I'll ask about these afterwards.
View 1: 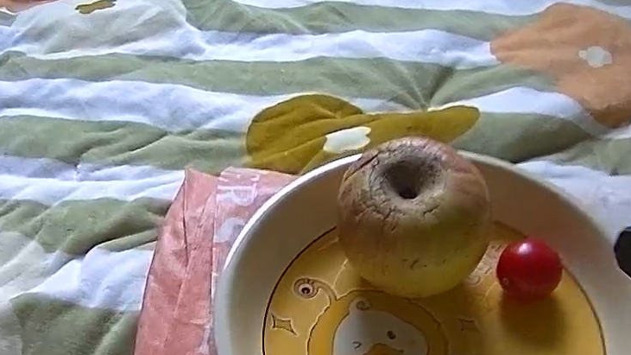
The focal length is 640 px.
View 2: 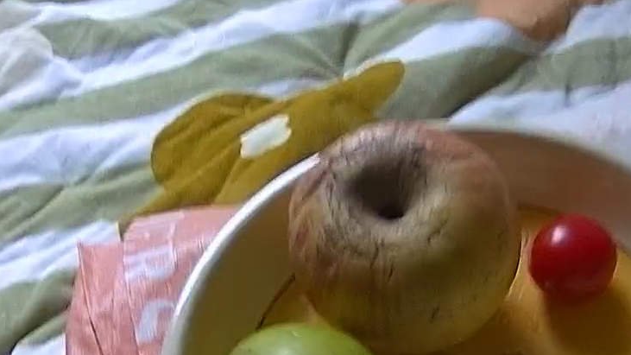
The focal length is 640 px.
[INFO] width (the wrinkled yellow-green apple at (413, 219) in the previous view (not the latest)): 6.7 centimetres.
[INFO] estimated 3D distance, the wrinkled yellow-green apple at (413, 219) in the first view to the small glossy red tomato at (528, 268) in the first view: 6.9 centimetres.
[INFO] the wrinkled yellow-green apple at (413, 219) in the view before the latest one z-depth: 26.6 centimetres.
